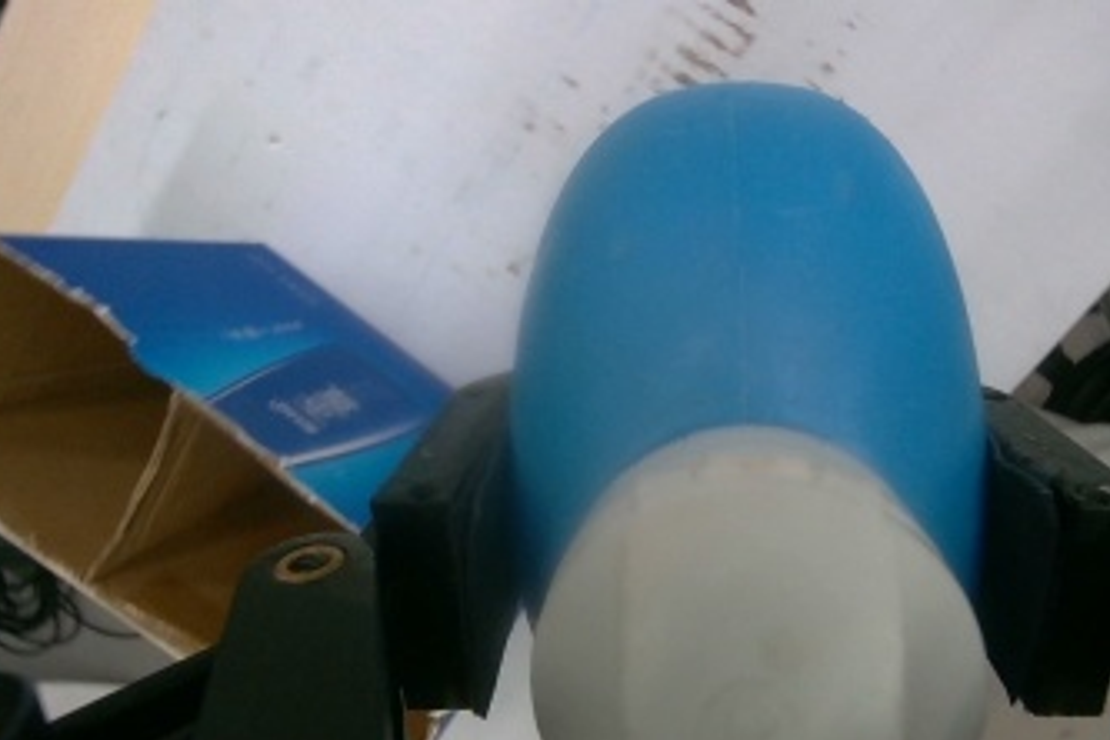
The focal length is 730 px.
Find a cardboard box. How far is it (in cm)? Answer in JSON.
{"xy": [191, 415], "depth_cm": 28.0}
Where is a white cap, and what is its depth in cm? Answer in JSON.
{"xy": [761, 668], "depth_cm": 5.7}
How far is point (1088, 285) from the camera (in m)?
0.37
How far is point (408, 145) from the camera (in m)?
0.40
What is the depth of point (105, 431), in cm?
35.9
